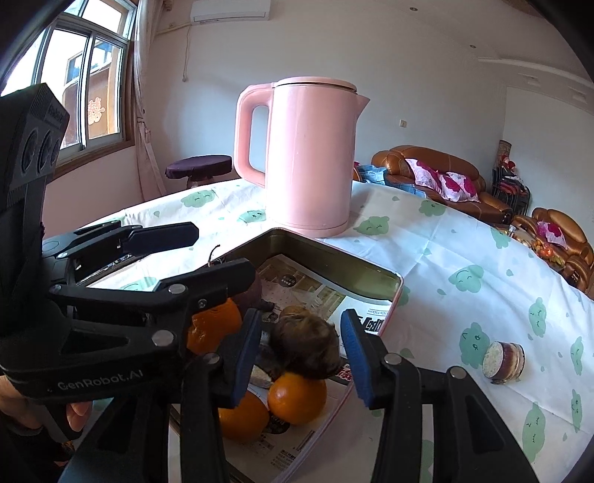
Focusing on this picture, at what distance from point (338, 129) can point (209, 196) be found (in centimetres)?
26.5

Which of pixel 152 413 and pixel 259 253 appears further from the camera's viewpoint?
pixel 259 253

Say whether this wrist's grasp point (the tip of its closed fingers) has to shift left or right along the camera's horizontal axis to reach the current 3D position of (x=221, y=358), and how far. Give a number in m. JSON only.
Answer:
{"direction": "left", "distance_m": 0.030}

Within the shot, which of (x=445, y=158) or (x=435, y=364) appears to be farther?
(x=445, y=158)

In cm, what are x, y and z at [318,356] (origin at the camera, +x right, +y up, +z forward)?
(0.9, -4.6, 9.9)

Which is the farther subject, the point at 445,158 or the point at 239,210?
the point at 445,158

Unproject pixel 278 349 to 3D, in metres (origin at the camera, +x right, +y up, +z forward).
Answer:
(-0.010, -0.044, 0.101)

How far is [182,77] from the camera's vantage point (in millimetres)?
1521

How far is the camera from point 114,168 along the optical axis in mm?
1326

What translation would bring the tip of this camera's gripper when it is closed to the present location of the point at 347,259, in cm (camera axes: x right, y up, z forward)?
(4.5, 3.3, 8.7)

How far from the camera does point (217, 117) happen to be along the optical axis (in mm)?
1881

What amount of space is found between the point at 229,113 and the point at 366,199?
2.16 metres

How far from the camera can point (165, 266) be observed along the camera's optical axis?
249 millimetres

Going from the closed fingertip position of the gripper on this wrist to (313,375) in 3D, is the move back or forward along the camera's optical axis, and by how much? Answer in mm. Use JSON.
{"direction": "back", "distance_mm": 28}

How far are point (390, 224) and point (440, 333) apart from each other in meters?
0.21

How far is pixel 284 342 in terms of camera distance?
0.10 metres

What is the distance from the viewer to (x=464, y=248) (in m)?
0.28

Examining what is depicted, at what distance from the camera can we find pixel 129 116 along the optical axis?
4.357 ft

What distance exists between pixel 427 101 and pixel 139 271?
3.35 meters

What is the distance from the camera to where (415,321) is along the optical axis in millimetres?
200

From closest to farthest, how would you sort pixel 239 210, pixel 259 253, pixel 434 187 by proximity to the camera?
pixel 259 253, pixel 239 210, pixel 434 187

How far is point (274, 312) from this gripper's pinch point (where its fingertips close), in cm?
8.1

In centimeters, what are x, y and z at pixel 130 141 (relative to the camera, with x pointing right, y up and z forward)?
(-153.7, 103.8, 145.0)

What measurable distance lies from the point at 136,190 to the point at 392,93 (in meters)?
2.98

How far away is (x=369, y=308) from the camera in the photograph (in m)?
0.21

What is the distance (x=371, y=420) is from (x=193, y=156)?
2.50m

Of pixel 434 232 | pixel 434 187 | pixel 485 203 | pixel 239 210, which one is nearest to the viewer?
pixel 434 232
